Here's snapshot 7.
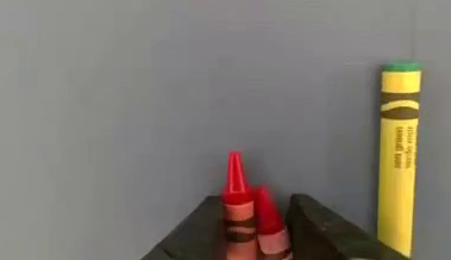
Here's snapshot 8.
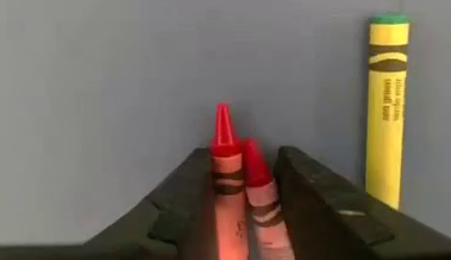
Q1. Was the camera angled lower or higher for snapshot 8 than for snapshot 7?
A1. lower

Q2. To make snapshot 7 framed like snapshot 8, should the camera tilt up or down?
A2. down

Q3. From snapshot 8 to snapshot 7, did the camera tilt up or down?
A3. up

